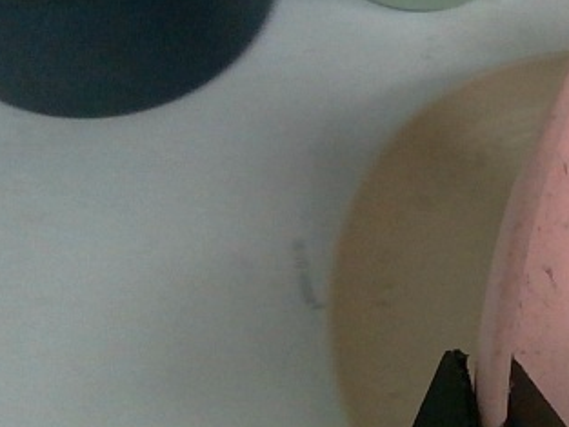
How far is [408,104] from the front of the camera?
318 millimetres

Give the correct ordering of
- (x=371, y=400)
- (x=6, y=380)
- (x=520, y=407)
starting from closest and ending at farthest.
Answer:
1. (x=520, y=407)
2. (x=371, y=400)
3. (x=6, y=380)

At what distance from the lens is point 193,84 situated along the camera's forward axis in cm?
32.4

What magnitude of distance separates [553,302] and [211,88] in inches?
9.48

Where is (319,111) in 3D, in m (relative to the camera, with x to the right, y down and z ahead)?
(0.016, -0.045, 0.320)

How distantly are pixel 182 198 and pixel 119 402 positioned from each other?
83 millimetres

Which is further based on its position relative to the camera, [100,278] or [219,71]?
[219,71]

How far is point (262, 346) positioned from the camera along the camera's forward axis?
0.897 feet

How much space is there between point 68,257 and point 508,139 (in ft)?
0.594

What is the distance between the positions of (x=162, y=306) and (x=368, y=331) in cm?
8.1

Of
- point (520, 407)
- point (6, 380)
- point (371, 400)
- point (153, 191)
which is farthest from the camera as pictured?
point (153, 191)

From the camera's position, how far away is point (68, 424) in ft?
0.879

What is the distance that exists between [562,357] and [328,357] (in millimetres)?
162

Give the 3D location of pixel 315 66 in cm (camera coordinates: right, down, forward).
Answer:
(1.5, -6.7, 33.2)

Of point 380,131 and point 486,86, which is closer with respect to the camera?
point 486,86

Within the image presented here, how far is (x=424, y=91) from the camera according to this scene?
0.320 meters

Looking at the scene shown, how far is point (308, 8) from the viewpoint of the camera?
0.347m

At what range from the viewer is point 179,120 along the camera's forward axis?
1.065ft

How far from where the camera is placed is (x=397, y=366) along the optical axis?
0.252 meters

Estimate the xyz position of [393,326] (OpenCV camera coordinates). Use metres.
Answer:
(0.039, 0.040, 0.258)

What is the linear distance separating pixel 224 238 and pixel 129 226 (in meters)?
0.038

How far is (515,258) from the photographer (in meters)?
0.086

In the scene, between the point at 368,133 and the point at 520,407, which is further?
the point at 368,133
